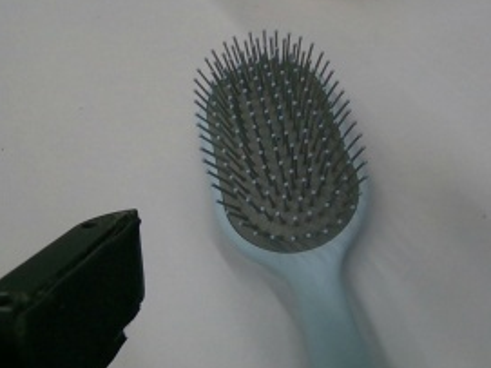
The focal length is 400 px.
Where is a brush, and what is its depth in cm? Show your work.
Location: (279, 136)
Edges: (227, 235), (364, 212)
Span in pixels = √((364 − 227)² + (235 − 212)²) = 139 px
Real span ≈ 6.3 cm
Distance = focal length × real span ÷ span in pixels = 400 × 6.3 ÷ 139 = 18.1 cm
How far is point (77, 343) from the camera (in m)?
0.065
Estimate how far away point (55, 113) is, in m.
0.228
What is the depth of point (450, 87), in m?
0.224
